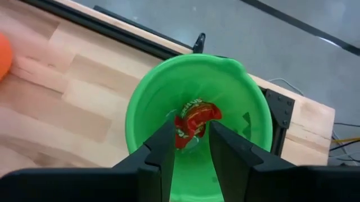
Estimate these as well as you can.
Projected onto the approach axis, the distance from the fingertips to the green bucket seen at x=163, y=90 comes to 15 centimeters.
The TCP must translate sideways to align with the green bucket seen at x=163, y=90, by 3 centimeters left.
